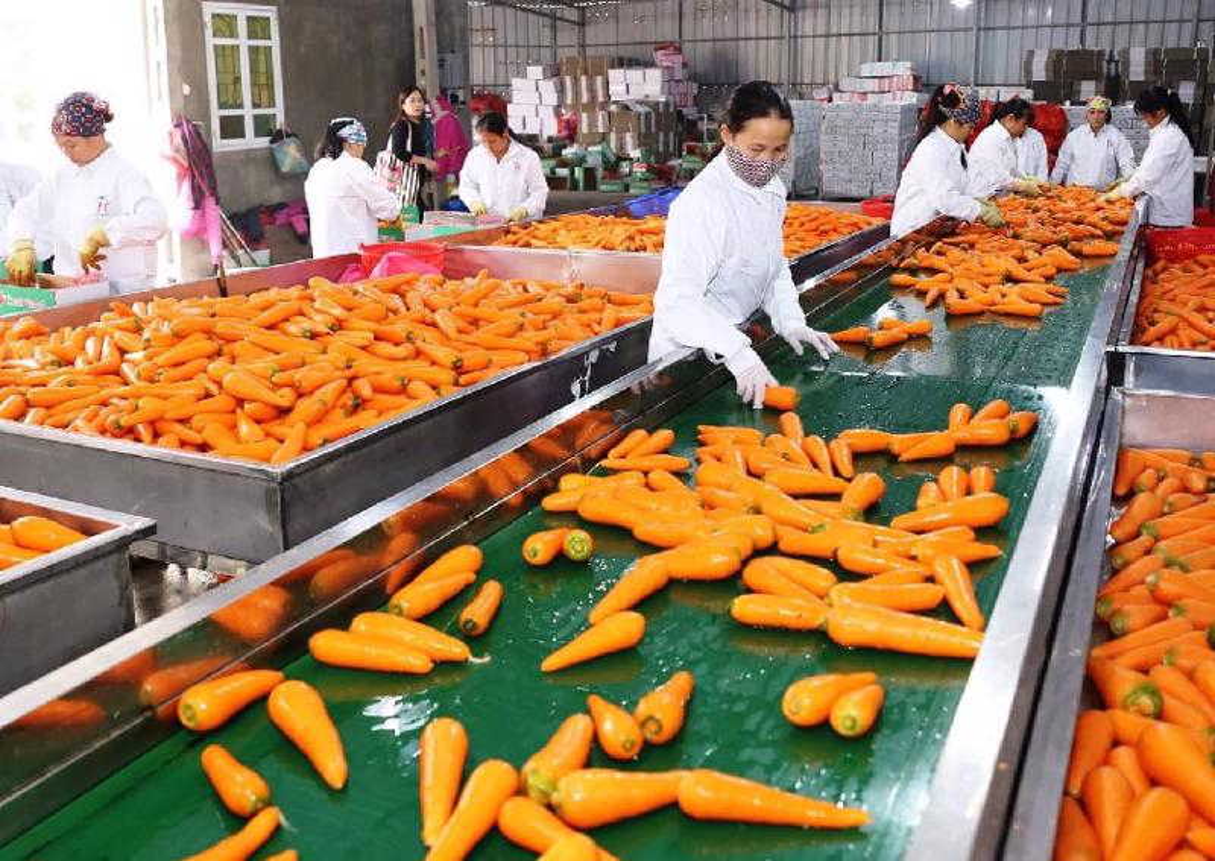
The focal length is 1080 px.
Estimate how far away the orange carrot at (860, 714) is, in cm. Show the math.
Edge pixels: (831, 710), (881, 710)
Actual size ≈ 6.7 cm
Apparent size = 881 - 831 = 50 px
Distance = focal length × actual size / apparent size = 1080 × 6.7 / 50 = 144.7 cm
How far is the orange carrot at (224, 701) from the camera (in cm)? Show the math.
Edge pixels: (186, 729), (275, 670)
Actual size ≈ 15.2 cm
Apparent size = √((275 - 186)² + (729 - 670)²) = 107 px
Distance = focal length × actual size / apparent size = 1080 × 15.2 / 107 = 153.4 cm
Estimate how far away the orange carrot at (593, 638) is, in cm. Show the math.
Edge pixels: (542, 660), (645, 625)
Actual size ≈ 16.9 cm
Apparent size = √((645 - 542)² + (660 - 625)²) = 109 px
Distance = focal length × actual size / apparent size = 1080 × 16.9 / 109 = 167.4 cm
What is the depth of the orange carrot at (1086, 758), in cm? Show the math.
Edge pixels: (1095, 709), (1078, 795)
Actual size ≈ 12.2 cm
Apparent size = √((1095 - 1078)² + (795 - 709)²) = 88 px
Distance = focal length × actual size / apparent size = 1080 × 12.2 / 88 = 149.7 cm
